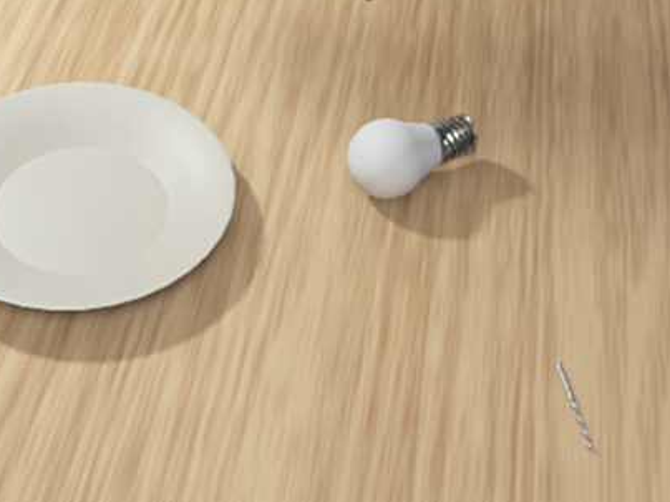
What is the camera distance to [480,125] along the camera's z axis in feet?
2.368

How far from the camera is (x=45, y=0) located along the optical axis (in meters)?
0.766

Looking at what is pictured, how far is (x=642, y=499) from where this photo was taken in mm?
555

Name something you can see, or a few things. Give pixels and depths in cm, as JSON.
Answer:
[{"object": "plate", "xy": [75, 196], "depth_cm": 65.0}, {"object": "bulb", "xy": [407, 153], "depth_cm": 64.2}]

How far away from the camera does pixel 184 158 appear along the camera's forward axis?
2.181 ft

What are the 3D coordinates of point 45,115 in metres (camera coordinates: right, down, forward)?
(-0.169, -0.079, 0.676)

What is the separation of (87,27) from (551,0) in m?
0.320

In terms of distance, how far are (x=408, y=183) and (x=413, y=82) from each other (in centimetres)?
11.8

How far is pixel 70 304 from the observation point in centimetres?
58.0

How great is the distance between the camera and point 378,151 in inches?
25.22

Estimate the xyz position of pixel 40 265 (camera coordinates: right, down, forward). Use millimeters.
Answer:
(-158, 8, 616)

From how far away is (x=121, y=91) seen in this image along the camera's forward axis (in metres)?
0.685

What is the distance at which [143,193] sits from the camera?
2.152 feet
